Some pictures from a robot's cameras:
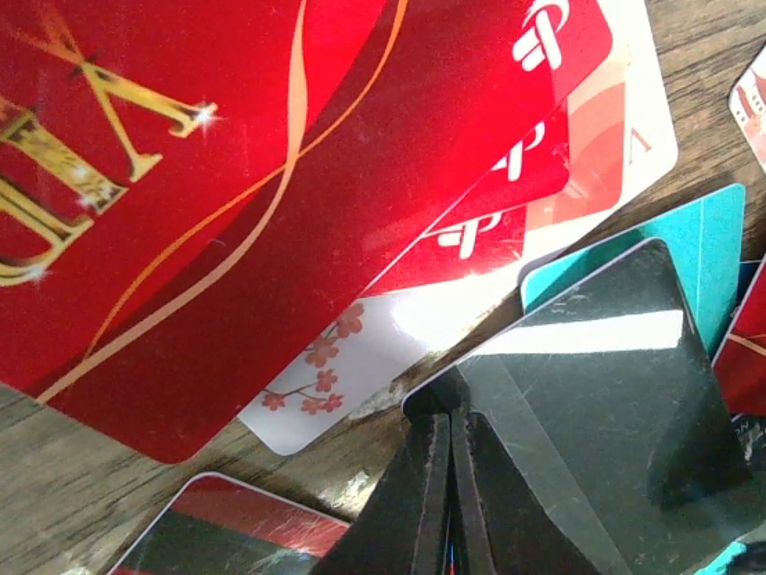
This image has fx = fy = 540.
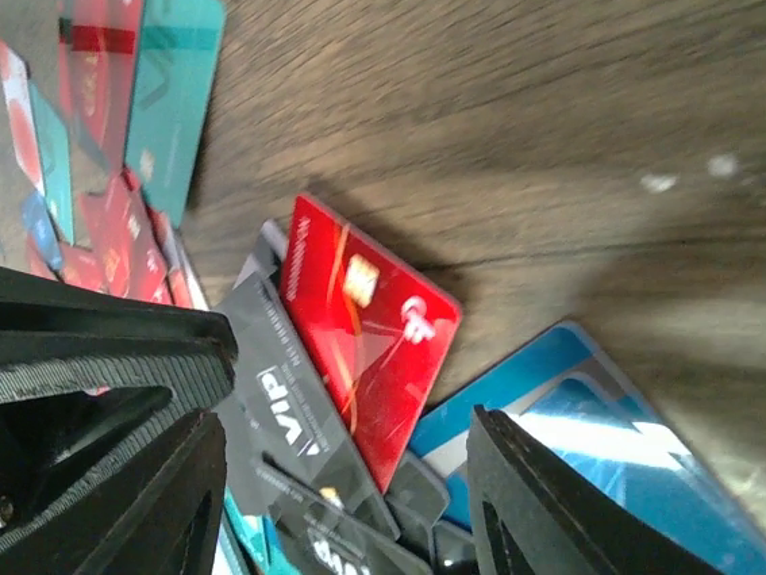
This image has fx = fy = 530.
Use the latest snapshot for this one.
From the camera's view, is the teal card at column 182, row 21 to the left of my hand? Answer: Yes.
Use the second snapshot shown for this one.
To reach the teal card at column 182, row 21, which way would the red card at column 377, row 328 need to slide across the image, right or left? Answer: Left.
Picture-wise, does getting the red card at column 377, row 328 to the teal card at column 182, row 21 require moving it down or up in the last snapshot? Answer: Up.
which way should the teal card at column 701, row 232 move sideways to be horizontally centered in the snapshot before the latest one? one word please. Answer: Left.
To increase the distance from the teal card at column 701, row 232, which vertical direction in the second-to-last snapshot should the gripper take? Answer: Down.
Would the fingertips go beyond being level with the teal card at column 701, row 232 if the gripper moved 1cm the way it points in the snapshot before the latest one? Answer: No.
